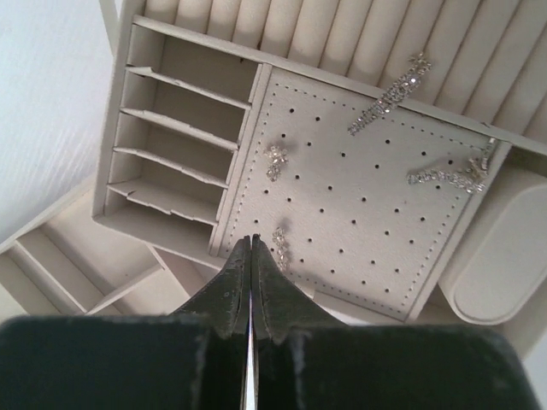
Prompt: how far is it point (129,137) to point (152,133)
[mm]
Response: The distance is about 23 mm.

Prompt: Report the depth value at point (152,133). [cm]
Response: Point (152,133) sits about 20.9 cm away.

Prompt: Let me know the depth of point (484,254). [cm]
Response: Around 16.4 cm.

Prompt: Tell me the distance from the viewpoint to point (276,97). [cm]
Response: Roughly 16.5 cm.

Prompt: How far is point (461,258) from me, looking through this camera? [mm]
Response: That's 172 mm.

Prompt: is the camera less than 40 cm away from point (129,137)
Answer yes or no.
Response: Yes.

